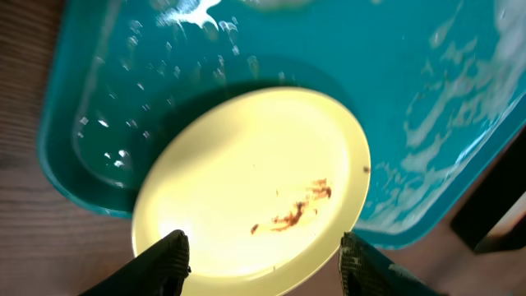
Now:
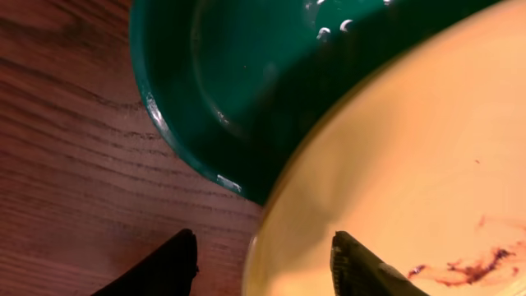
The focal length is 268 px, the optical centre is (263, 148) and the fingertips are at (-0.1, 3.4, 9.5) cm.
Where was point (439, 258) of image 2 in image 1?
[263, 217]
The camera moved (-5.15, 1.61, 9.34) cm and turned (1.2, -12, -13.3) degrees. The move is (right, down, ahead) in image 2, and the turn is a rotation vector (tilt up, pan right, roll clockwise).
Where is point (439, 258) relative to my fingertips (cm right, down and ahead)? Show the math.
Match in image 1: (263, 217)
Lens distortion: small
Without the rotation = (263, 217) rotated by (-1.2, 12, 13.3) degrees = (302, 229)
Disparity in x = 302 − 439 = -137 px
Pixels from centre = 302 − 263 = 39 px
Depth = (focal length × move right − pixels from centre × move ahead) ÷ disparity = (268 × (-5.15) − 39 × 9.34) ÷ (-137) = (-1380.2 − 364.26) ÷ (-137) = -1744.46 ÷ (-137) = 12.7 cm
Right of the camera = (x − centre x) × depth ÷ focal length = (439 − 263) × 12.7 ÷ 268 = 8.3 cm
Down from the camera = (y − centre y) × depth ÷ focal length = (258 − 148) × 12.7 ÷ 268 = 5.2 cm
From the fingertips = (right, down, depth) − fingertips = (8.3, 5.2, 12.7) − (-0.1, 3.4, 9.5) = (8.4, 1.8, 3.2) cm
Is that point where the fingertips would close? no
